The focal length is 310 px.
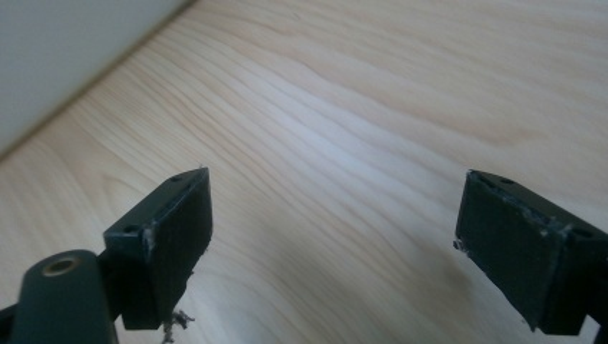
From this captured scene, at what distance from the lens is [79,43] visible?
0.599 ft

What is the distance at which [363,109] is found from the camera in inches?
5.88

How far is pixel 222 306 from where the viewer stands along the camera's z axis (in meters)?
0.121

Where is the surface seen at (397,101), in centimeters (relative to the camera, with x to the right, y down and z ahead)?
(4.5, -3.4, 14.7)

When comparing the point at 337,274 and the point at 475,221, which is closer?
the point at 475,221

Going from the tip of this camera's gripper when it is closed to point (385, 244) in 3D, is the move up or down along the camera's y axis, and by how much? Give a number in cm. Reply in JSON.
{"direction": "down", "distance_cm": 1.9}

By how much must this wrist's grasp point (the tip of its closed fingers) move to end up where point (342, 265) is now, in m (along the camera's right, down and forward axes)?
(0.006, 0.027, 0.006)

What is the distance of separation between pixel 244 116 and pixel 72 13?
0.115 metres

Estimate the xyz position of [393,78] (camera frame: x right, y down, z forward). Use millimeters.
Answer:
(45, -47, 154)

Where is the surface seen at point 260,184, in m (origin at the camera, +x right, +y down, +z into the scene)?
(-0.019, 0.005, 0.142)

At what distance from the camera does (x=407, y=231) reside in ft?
0.389

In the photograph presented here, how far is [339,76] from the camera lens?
0.163 metres

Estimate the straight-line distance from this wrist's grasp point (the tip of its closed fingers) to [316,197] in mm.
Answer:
22

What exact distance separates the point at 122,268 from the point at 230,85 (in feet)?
0.434

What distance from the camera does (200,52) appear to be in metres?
0.196

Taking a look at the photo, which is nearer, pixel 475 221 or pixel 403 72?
pixel 475 221

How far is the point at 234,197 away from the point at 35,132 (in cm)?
14.8

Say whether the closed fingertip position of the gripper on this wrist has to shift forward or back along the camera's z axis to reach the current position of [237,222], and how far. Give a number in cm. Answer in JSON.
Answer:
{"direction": "forward", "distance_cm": 2.4}

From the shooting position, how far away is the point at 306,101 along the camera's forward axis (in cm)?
15.9

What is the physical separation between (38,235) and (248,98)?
127mm

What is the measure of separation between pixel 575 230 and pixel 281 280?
91 mm

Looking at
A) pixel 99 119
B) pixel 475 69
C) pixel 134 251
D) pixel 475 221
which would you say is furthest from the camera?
pixel 99 119

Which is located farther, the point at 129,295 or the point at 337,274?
the point at 337,274

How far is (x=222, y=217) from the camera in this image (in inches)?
5.47

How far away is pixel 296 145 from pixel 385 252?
63 millimetres

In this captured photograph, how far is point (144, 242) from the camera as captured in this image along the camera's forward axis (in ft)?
0.208

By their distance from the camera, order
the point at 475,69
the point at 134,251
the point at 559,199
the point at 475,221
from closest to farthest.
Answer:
the point at 134,251
the point at 475,221
the point at 559,199
the point at 475,69
